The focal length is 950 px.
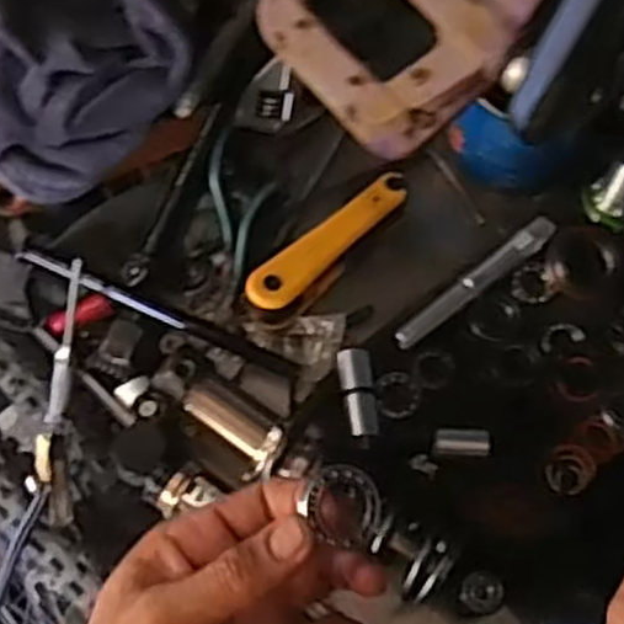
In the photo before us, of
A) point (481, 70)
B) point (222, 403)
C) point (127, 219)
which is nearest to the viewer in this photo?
point (481, 70)

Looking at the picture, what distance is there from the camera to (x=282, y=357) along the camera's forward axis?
0.60 m

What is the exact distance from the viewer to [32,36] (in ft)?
1.76

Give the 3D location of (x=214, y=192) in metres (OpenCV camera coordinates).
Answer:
(-0.061, -0.075, 0.601)

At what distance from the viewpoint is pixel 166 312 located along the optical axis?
1.984 ft

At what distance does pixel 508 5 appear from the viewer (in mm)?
288

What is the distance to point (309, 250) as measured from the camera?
0.59m

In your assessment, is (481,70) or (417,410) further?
(417,410)

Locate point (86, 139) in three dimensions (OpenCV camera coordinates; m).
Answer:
(-0.131, -0.101, 0.560)

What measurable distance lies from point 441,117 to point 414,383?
0.995ft

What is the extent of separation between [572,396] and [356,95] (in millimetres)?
334

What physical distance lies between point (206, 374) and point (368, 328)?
0.12 meters

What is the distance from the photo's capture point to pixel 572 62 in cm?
26.4

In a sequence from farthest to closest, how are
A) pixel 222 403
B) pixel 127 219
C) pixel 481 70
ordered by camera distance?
pixel 127 219
pixel 222 403
pixel 481 70

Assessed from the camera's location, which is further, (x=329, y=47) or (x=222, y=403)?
(x=222, y=403)

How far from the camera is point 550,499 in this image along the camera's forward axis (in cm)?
57.0

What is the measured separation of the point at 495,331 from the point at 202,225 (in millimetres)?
200

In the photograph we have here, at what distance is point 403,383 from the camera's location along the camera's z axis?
59.4 cm

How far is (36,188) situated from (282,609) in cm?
31.2

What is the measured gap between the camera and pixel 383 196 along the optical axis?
0.61 meters

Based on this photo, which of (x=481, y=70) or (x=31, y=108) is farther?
(x=31, y=108)

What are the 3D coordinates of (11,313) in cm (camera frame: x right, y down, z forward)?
(-18.4, 0.1, 58.4)

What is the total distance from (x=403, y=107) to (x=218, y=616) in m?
0.19
